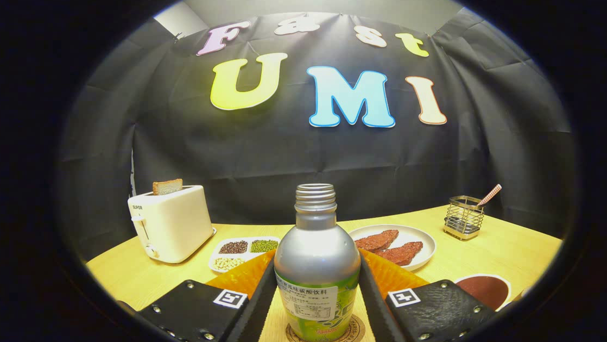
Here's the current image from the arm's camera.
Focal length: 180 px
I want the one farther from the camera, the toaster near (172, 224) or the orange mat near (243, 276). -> the toaster
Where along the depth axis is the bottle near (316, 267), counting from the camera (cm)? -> about 9.1cm
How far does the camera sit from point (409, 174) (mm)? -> about 589mm
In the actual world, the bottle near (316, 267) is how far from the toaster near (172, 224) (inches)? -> about 12.2in
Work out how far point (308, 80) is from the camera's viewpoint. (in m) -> about 0.577m
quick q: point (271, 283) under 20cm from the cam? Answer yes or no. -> yes
